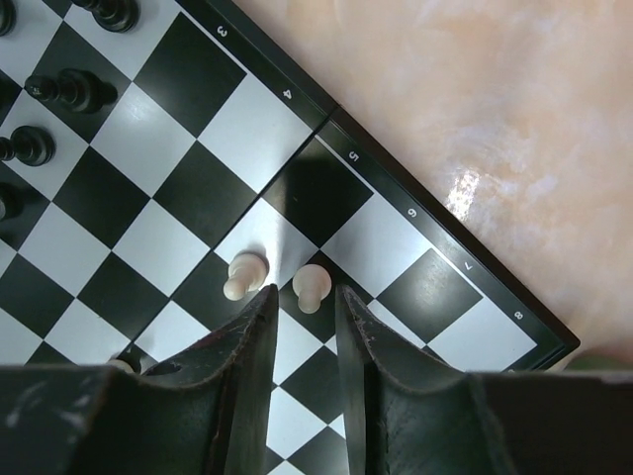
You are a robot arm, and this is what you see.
closer one (the spot at (x=348, y=390), the spot at (x=289, y=299)) = spot at (x=348, y=390)
camera depth of the spot at (x=625, y=229) (cm) = 16.2
camera range to the spot at (x=262, y=137) (cm) = 14.7
distance camera to the spot at (x=443, y=38) (cm) = 14.6
3D dist the spot at (x=457, y=135) to the spot at (x=443, y=38) (cm) = 3.7
depth to the spot at (x=457, y=135) (cm) = 15.6
the spot at (x=168, y=82) camera range (cm) = 14.4
